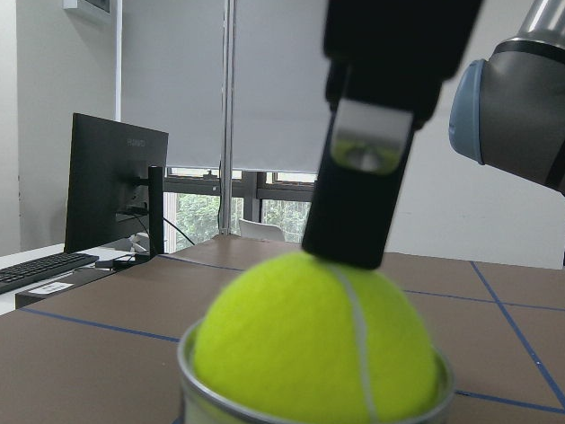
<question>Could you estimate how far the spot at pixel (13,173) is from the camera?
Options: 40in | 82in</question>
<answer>82in</answer>
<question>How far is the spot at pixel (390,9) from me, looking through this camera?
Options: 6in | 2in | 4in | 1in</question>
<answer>6in</answer>
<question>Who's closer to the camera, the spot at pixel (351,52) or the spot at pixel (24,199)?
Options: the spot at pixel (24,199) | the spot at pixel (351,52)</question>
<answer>the spot at pixel (351,52)</answer>
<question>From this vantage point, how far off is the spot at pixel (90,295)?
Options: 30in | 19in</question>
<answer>30in</answer>
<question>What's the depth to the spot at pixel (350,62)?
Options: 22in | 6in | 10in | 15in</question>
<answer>6in</answer>
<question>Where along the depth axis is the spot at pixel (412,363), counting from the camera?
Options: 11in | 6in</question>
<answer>6in</answer>
